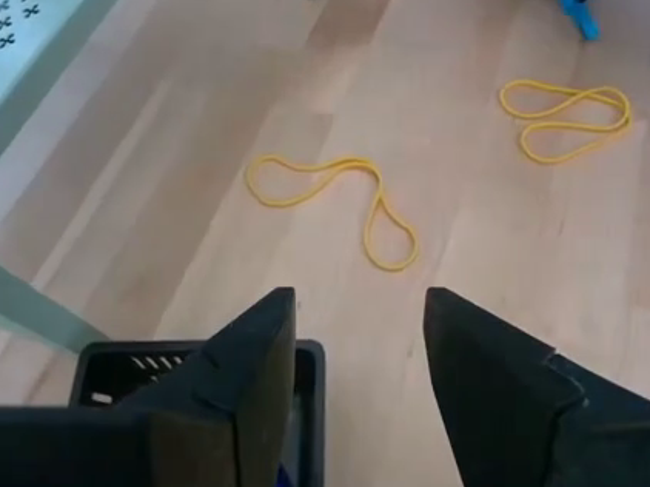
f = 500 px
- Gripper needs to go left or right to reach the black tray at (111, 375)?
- left
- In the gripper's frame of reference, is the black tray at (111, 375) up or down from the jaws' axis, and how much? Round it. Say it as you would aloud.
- nine centimetres down
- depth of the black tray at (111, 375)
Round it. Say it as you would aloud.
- twenty-three centimetres
